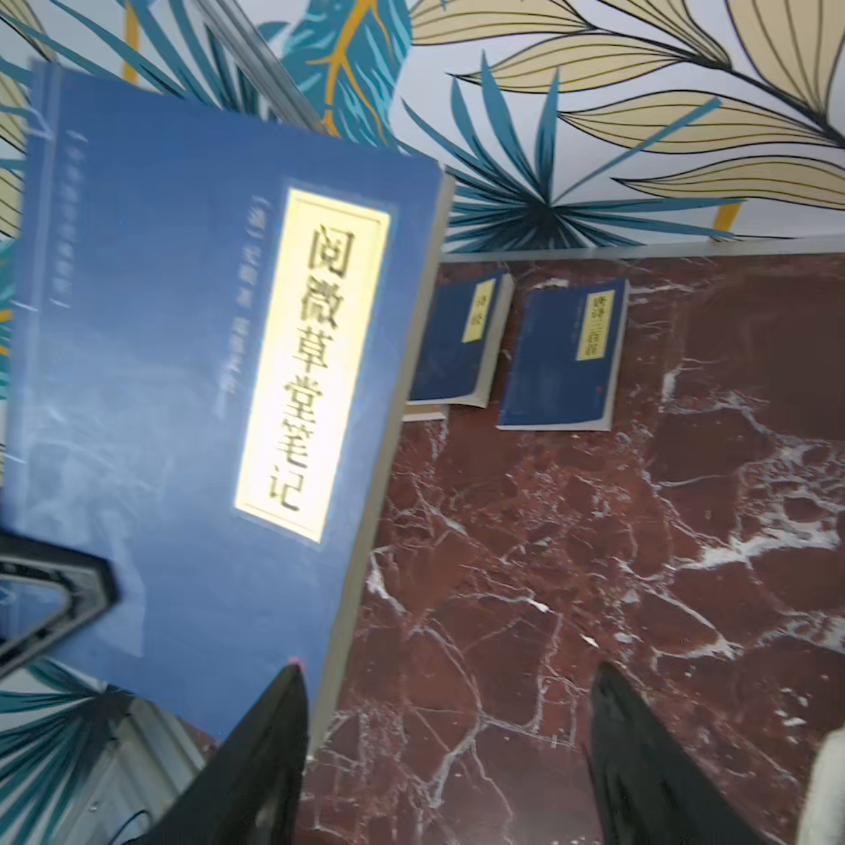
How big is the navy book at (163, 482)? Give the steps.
Real size ≈ 18.5 cm
Endpoints: (117, 685), (247, 117)
Size in the image = √((247 − 117)² + (685 − 117)²) = 583 px
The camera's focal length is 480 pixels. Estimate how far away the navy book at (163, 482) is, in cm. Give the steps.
Distance from the camera = focal length × real size / size in the image = 480 × 18.5 / 583 = 15.2 cm
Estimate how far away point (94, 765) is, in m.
0.632
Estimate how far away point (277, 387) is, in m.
0.142
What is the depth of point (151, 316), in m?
0.148
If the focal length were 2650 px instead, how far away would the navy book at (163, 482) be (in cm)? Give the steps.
Distance from the camera = focal length × real size / size in the image = 2650 × 18.5 / 583 = 84.1 cm
